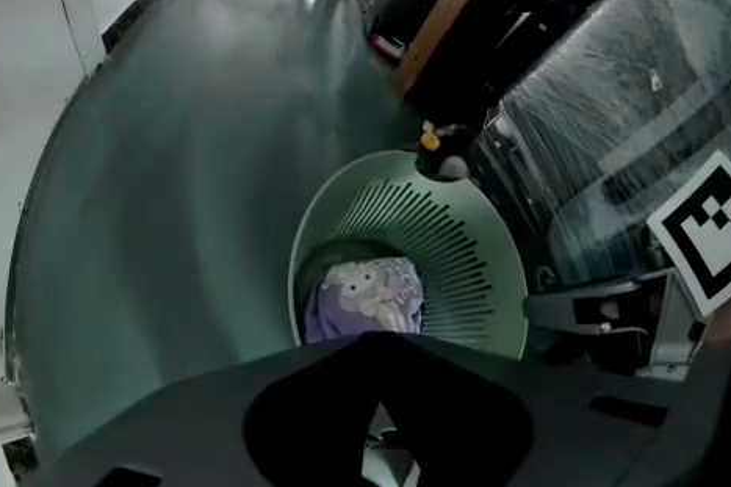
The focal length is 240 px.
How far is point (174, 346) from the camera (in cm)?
32.6
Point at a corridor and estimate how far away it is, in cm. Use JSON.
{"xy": [185, 163], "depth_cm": 46.9}
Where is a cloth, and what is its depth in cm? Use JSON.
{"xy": [373, 295], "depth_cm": 41.6}
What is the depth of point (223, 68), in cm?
62.9
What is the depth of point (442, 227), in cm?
43.3
